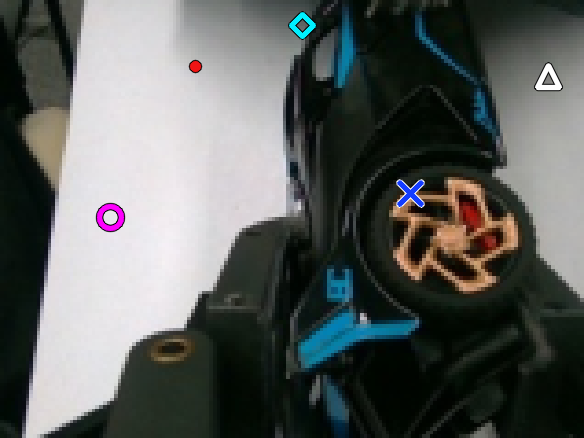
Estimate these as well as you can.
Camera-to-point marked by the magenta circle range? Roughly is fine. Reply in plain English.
I'd say 6 inches.
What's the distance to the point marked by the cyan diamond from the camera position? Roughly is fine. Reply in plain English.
Somewhere near 7 inches.
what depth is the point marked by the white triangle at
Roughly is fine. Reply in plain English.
6 inches.
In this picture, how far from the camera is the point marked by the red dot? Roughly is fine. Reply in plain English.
Its depth is about 7 inches.
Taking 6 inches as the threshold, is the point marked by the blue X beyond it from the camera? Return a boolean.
False
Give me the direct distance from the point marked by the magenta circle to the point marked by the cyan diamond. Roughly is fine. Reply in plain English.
Just about 4 inches.
